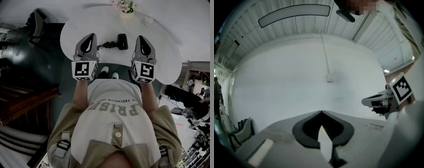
the wall socket near 330,77 depth value (cm) = 58.5
excess range of point 362,59 relative to point 283,61 (cm) = 18.8
point 297,58 camera range (cm) = 65.0
point 359,82 z distance from camera (cm) = 67.0
straight-line distance point 359,82 to the wall socket near 330,77 (cm) = 50.8
straight-line distance point 283,61 to point 297,58 (cm) = 20.9
point 348,89 depth value (cm) = 61.9
point 276,67 distance from viewpoint (cm) = 59.3
